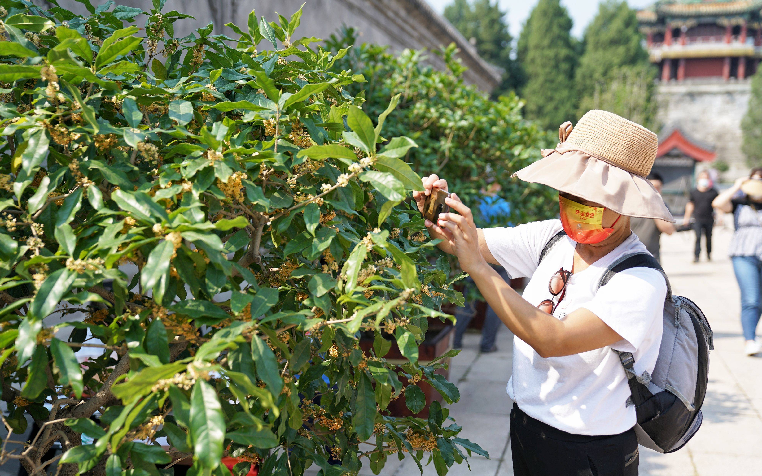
As far as I can tell, the straw sun hat is 2.09 meters from the camera.
As far as I can tell, the orange face mask @ (584,222) is 2.11 meters from the camera.
Seen from the camera, the gray backpack lies at a depth of 2.14 meters.
The range from the camera to the woman taking photo @ (571,296) is 2.16 meters.
The depth of the spot at pixel (79,166) is 1.66 meters.
From the lens, the spot at pixel (432,188) is about 2.10 meters away.
Measured from the camera, the spot at pixel (627,301) is 1.98 meters away.
The spot at pixel (378,375) sits 1.83 meters from the camera.
